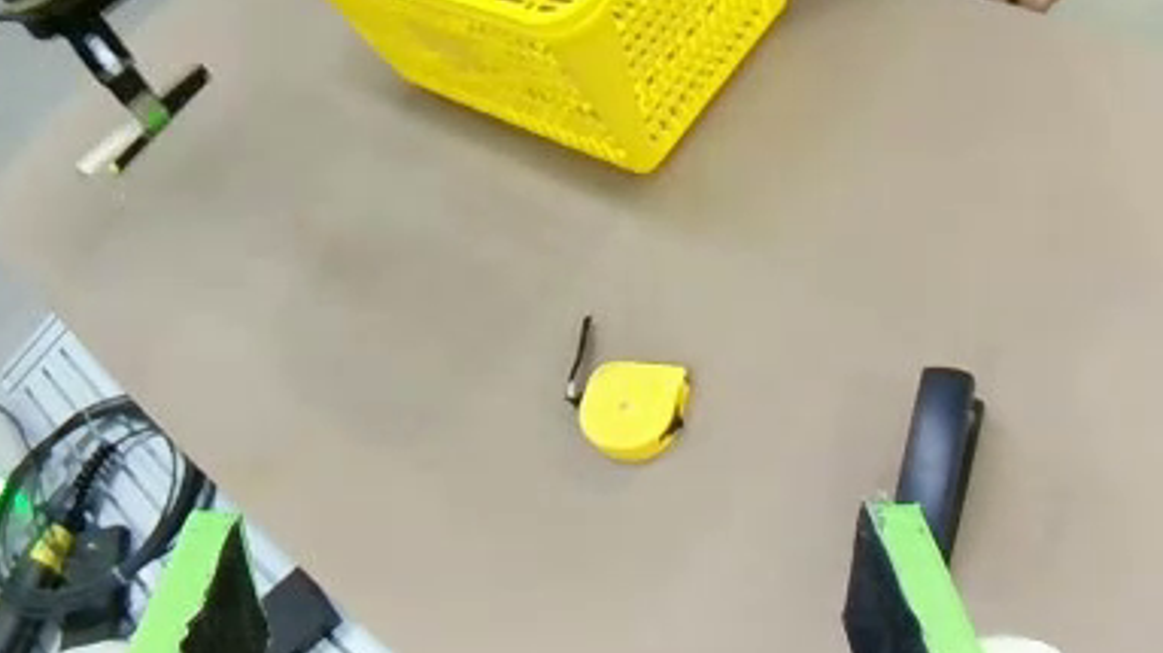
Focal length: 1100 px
If a robot mixed up left and right and fetched what it thought was the right one of the yellow tape measure and the black stapler in this image, which would it bring, the yellow tape measure or the black stapler? The yellow tape measure.
Which way in the image would the black stapler need to slide to cover the yellow tape measure, right or left? Left.
